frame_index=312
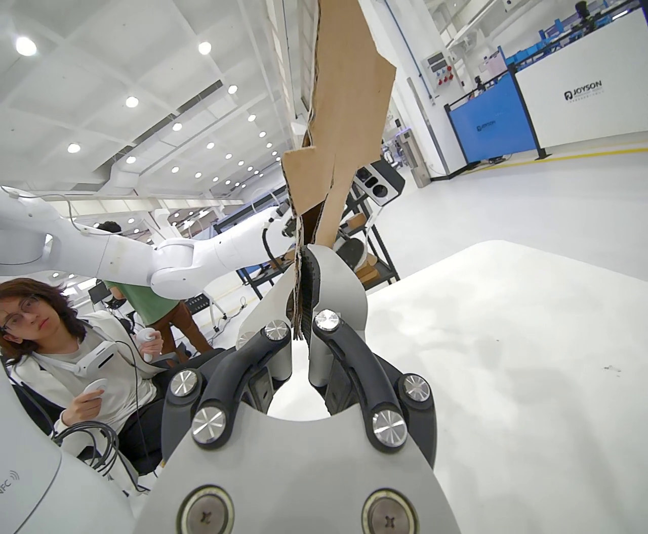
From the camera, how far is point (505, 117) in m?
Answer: Around 2.86 metres
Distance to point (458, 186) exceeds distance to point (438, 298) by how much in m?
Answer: Around 3.00 metres
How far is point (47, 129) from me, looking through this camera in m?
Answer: Around 2.96 metres
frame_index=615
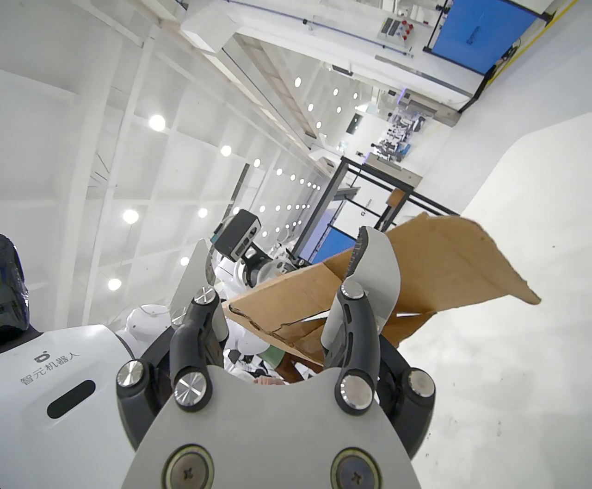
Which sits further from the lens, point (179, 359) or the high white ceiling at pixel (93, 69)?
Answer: The high white ceiling at pixel (93, 69)
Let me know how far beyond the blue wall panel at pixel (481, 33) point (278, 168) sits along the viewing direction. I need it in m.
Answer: Around 3.41 metres
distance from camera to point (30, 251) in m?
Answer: Around 2.55 metres
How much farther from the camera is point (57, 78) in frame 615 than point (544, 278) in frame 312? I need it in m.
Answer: 1.71 metres
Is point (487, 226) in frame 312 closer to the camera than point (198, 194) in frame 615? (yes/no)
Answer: Yes
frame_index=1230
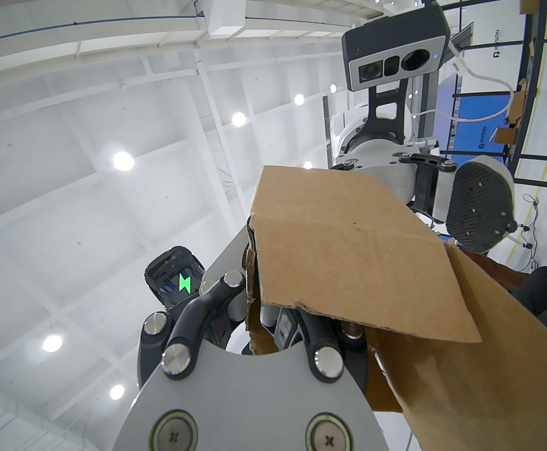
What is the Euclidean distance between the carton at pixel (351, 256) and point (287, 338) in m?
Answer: Around 0.04 metres
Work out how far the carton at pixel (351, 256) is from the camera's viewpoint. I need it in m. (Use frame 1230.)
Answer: Around 0.07 metres
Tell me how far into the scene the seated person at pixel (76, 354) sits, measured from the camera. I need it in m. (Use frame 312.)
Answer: Around 0.77 metres
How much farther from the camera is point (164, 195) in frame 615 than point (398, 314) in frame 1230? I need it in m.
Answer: 3.65 metres
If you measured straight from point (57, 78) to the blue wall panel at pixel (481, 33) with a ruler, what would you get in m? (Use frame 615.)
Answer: Around 4.89 metres
